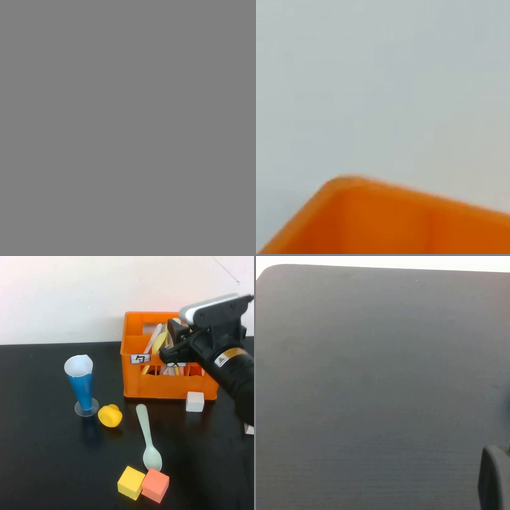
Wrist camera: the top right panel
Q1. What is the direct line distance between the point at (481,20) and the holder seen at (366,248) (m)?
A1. roughly 0.097 m

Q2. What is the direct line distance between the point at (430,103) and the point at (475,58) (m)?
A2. roughly 0.029 m

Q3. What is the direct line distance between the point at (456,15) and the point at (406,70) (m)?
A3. roughly 0.033 m

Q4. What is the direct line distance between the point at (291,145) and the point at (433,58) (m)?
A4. roughly 0.087 m

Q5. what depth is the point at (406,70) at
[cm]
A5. Around 31.5 cm.

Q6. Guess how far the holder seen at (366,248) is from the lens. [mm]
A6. Looks like 275 mm.

